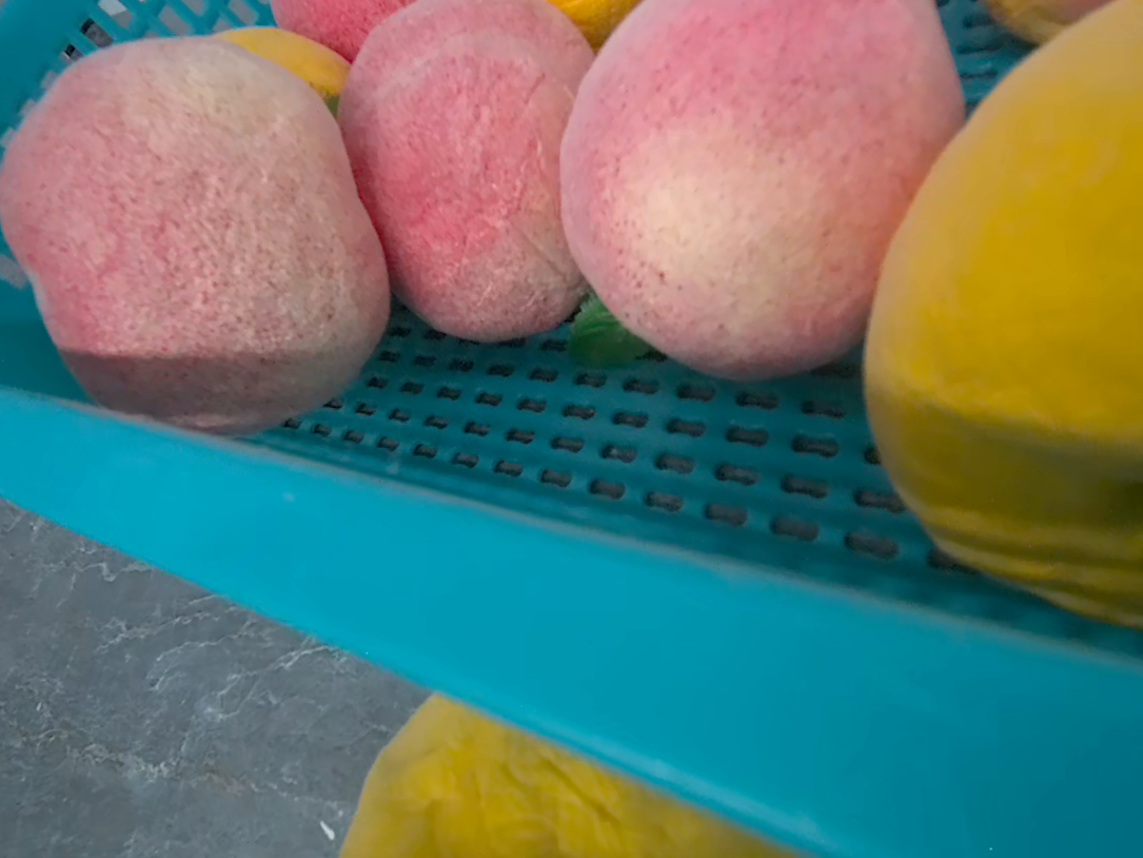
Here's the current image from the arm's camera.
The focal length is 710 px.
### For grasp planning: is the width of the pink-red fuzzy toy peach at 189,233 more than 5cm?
Yes.

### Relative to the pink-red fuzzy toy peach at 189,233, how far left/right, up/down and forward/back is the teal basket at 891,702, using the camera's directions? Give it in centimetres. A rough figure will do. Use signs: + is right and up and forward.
[+9, -5, -9]

